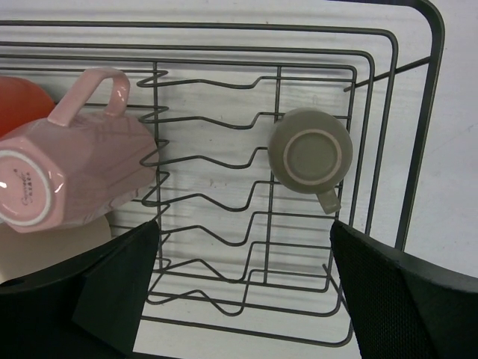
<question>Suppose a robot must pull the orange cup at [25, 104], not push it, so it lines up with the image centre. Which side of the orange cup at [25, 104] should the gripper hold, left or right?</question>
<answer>right</answer>
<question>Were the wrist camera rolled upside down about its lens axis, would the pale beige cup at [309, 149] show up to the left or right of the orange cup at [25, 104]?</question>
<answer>left</answer>
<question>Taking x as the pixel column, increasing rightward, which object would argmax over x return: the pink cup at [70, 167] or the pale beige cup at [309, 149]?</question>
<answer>the pale beige cup</answer>
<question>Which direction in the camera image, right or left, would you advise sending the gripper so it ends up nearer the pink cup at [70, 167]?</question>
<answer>left</answer>
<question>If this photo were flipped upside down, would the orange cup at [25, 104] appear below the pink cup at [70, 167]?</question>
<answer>yes</answer>
